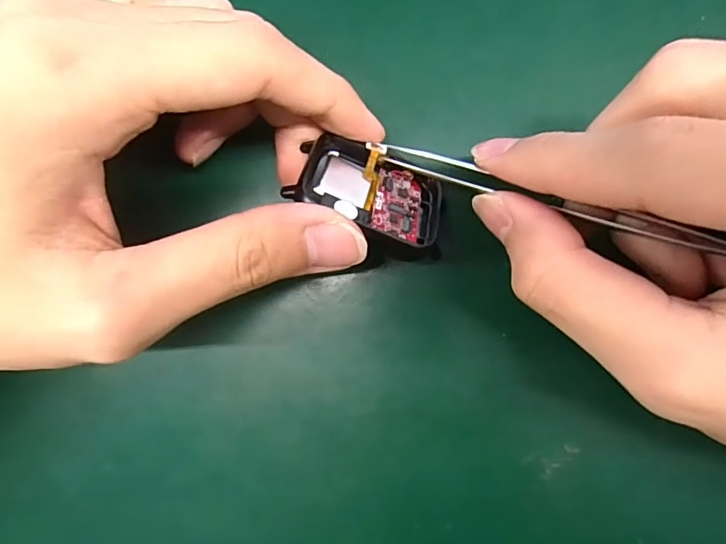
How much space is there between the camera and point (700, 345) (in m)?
0.11

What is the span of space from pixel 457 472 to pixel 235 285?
0.328 ft

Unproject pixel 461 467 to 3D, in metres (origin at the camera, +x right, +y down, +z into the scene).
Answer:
(0.033, 0.066, 0.166)

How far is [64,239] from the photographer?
0.374 ft

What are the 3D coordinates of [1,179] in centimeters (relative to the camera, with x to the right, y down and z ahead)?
(-7.6, -2.0, 10.2)

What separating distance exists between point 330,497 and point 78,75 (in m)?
0.14

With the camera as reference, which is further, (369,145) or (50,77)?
(369,145)

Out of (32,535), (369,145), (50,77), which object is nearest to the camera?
(50,77)

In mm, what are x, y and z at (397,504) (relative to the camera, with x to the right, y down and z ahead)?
(12, 79, 167)

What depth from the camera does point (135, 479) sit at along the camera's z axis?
17.3 cm

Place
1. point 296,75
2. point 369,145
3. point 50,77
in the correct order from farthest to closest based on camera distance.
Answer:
point 369,145, point 296,75, point 50,77

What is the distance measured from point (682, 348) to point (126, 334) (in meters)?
0.12

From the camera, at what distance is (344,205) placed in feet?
0.46

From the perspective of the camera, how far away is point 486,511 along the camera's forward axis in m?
0.17

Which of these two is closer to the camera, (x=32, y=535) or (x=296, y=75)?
(x=296, y=75)

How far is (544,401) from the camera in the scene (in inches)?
6.44

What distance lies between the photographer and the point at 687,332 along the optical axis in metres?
0.11

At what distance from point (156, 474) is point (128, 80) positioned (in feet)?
0.44

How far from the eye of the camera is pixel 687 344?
4.28 inches

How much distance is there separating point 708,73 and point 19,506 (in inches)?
9.58

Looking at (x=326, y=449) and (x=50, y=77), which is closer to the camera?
(x=50, y=77)

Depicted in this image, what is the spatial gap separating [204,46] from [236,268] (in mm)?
52

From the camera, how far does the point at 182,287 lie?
0.392ft
